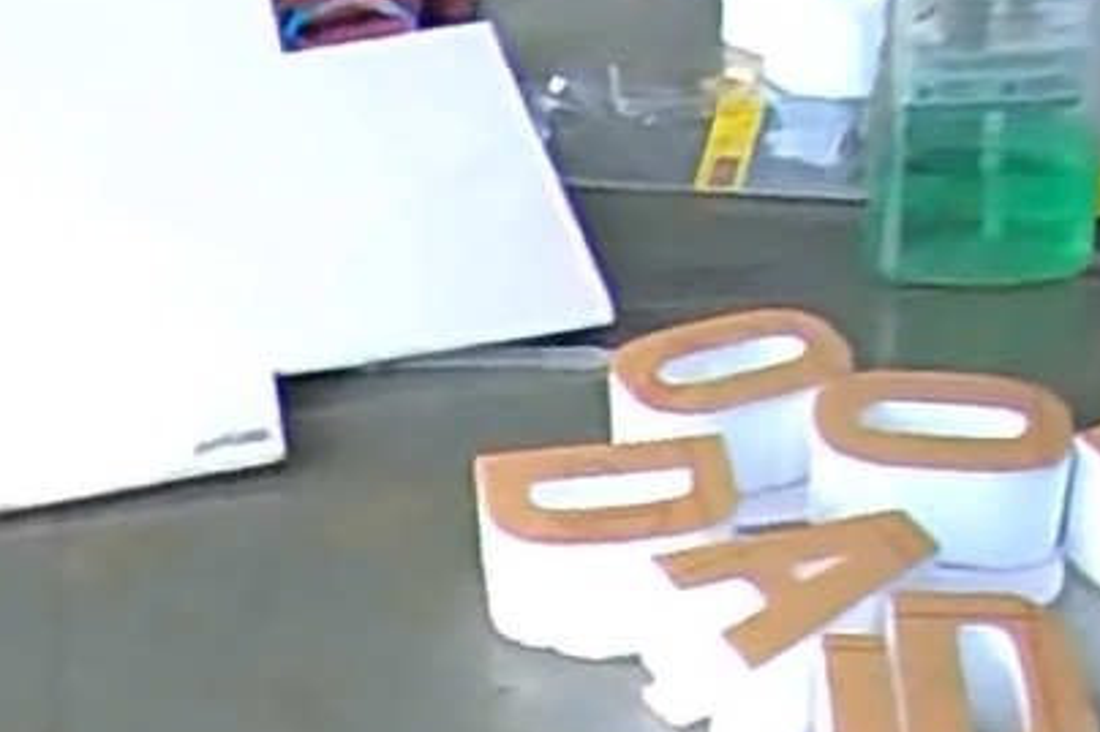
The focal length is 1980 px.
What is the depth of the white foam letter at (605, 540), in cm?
65.5
